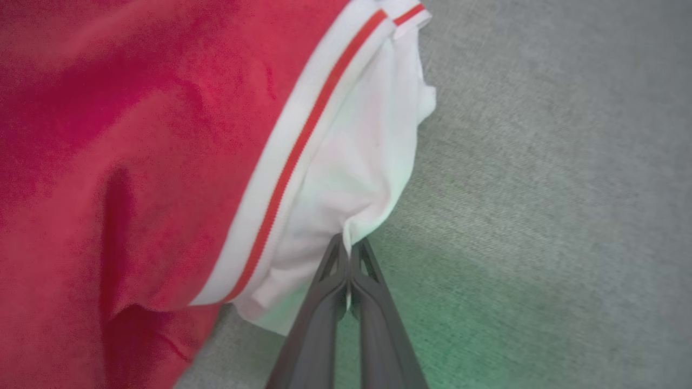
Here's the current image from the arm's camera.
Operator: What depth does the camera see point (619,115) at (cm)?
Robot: 12.7cm.
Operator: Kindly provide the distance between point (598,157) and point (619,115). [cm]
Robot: 2.9cm.
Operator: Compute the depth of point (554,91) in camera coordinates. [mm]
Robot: 128mm.
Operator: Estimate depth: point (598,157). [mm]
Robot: 121mm.
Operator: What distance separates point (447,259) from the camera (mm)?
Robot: 110mm.
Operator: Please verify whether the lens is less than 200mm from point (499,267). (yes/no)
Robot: Yes.
